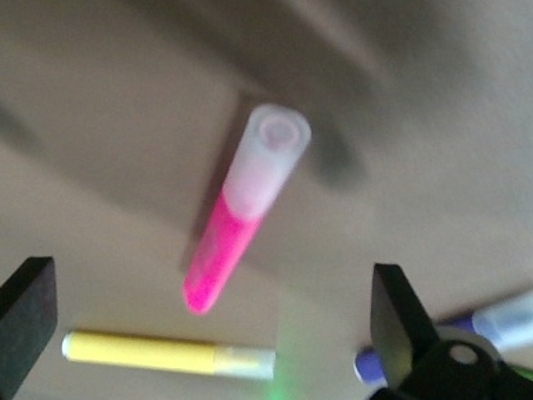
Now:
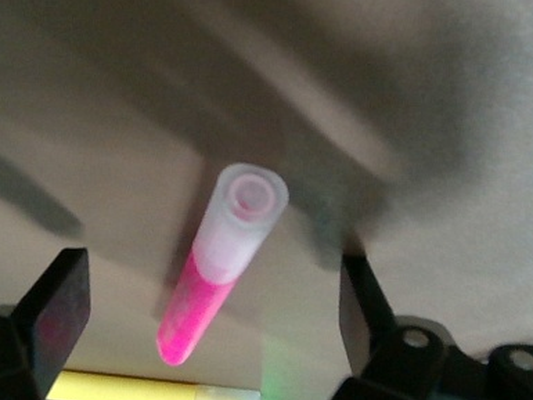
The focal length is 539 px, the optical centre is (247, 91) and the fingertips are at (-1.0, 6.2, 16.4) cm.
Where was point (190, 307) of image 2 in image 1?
[215, 250]
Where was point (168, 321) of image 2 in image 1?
[195, 265]
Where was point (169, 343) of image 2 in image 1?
[194, 289]
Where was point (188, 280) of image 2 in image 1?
[217, 219]
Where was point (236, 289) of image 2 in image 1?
[257, 236]
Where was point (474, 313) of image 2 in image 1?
[476, 258]
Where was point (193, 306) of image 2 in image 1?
[218, 249]
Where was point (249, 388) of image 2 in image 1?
[265, 346]
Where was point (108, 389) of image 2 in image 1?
[130, 349]
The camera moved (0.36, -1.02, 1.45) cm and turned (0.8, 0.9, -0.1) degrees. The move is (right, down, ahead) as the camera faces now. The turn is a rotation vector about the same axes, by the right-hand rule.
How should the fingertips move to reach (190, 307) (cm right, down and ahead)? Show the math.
Same point in image 1: (215, 250)
Lens distortion: small
With the camera's turn undone = (215, 250) rotated by (-0.8, -0.9, 0.1) degrees = (206, 258)
Shift in y = 258 − 307 = -49 px
Pixels from centre = 258 − 91 = 167 px
Depth = (focal length × move down − pixels from centre × move ahead) ÷ shift = (539 × (-1.02) − 167 × 1.45) ÷ (-49) = (-549.78 − 242.15) ÷ (-49) = -791.93 ÷ (-49) = 16.2 cm
Right of the camera = (x − centre x) × depth ÷ focal length = (190 − 247) × 16.2 ÷ 539 = -1.7 cm
Down from the camera = (y − centre y) × depth ÷ focal length = (307 − 91) × 16.2 ÷ 539 = 6.5 cm
Offset = (right, down, depth) − fingertips = (-1.7, 6.5, 16.2) − (-1.0, 6.2, 16.4) = (-0.7, 0.3, -0.2) cm
Would the fingertips close on that exact spot? yes
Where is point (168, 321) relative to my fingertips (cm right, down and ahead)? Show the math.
Same point in image 1: (195, 265)
Lens distortion: small
With the camera's turn undone = (195, 265) rotated by (-0.8, -0.9, 0.1) degrees = (186, 274)
Shift in y = 274 − 321 = -47 px
Pixels from centre = 274 − 91 = 183 px
Depth = (focal length × move down − pixels from centre × move ahead) ÷ shift = (539 × (-1.02) − 183 × 1.45) ÷ (-47) = (-549.78 − 265.35) ÷ (-47) = -815.13 ÷ (-47) = 17.3 cm
Right of the camera = (x − centre x) × depth ÷ focal length = (168 − 247) × 17.3 ÷ 539 = -2.5 cm
Down from the camera = (y − centre y) × depth ÷ focal length = (321 − 91) × 17.3 ÷ 539 = 7.4 cm
Offset = (right, down, depth) − fingertips = (-2.5, 7.4, 17.3) − (-1.0, 6.2, 16.4) = (-1.5, 1.2, 0.9) cm
Would the fingertips close on that exact spot? maybe
